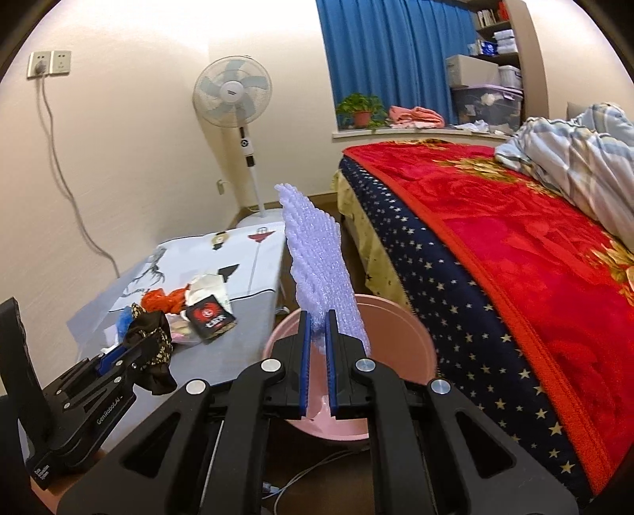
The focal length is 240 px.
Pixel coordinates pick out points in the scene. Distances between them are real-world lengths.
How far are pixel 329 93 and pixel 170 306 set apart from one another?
5.116 feet

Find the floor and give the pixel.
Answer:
(330, 490)

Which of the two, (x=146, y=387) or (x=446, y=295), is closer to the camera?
(x=146, y=387)

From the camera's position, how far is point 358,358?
85mm

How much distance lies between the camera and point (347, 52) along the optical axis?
162.6 cm

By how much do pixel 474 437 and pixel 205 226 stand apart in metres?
1.307

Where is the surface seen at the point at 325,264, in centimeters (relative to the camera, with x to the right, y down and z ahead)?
(0.5, 0.2, 15.1)

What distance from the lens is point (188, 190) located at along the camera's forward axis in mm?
1005

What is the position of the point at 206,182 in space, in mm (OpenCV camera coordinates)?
(-613, -435, 1211)

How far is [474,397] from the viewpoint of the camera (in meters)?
0.185

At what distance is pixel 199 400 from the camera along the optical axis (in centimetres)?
5.8

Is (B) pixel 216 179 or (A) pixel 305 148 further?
(A) pixel 305 148

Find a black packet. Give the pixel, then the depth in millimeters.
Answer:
(210, 317), 390 millimeters

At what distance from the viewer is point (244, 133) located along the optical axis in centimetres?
126.3

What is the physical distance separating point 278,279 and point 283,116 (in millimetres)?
1357

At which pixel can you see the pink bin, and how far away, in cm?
(396,328), 38.6 cm

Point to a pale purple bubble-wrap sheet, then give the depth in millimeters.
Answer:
(317,261), 149 millimeters

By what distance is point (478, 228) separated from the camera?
0.941ft

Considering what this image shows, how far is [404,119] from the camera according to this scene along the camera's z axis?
1.520m

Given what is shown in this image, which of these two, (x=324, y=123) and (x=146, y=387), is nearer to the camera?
(x=146, y=387)

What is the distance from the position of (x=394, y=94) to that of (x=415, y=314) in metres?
2.283
